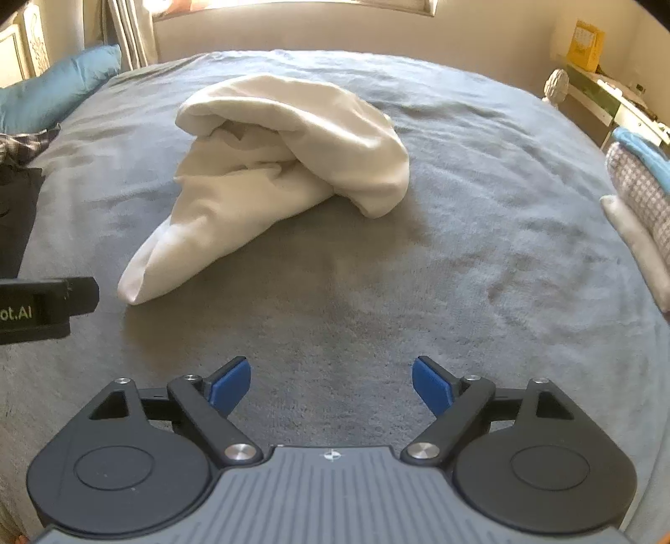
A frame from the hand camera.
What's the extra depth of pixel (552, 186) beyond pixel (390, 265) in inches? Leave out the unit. 4.5
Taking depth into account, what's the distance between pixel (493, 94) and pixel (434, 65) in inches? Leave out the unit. 8.7
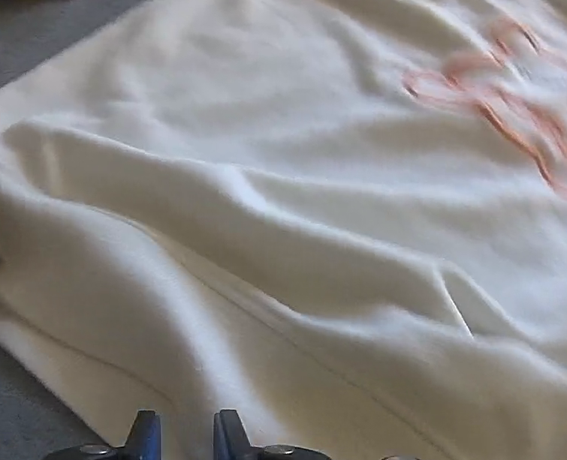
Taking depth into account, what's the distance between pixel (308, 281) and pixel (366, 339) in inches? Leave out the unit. 1.3
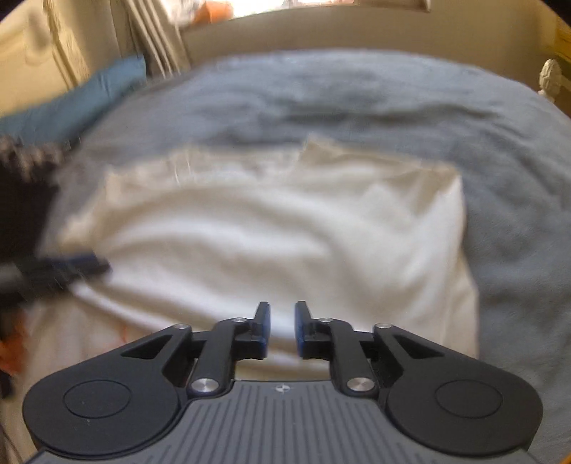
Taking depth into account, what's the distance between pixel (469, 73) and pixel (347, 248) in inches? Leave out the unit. 25.7
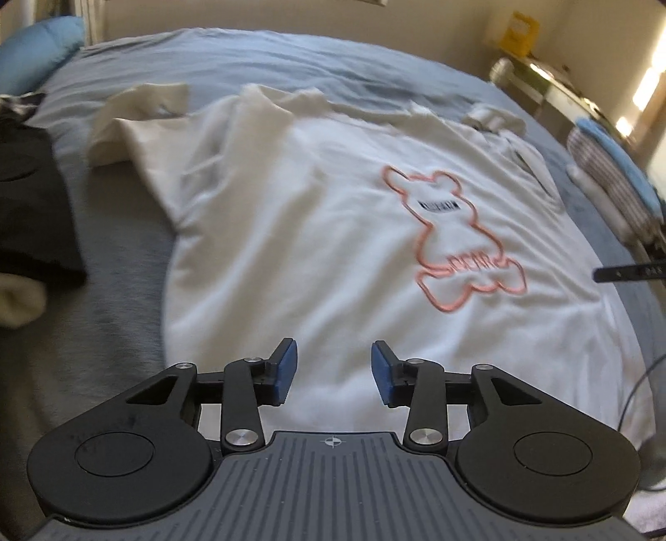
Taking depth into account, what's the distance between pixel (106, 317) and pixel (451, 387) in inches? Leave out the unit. 8.2
